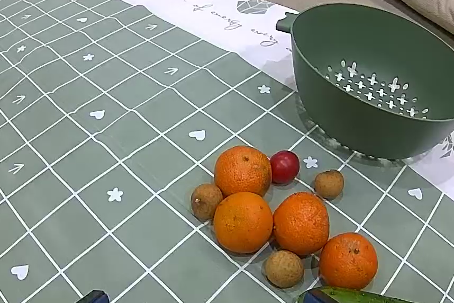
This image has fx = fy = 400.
**Before I do anything, I need to know how wide the yellowish fruit at 283,268 is. Give it in centimeters.**
2.8

**Distance, the yellowish fruit at 283,268 to the green colander at 387,89? Give it in centimeters.**
28.5

**At what distance from the camera does the green colander appear? Give it in centimeters.**
41.9

**Checking: how far is the yellowish fruit at 283,268 from my camera right now? Give it in centimeters.**
26.8

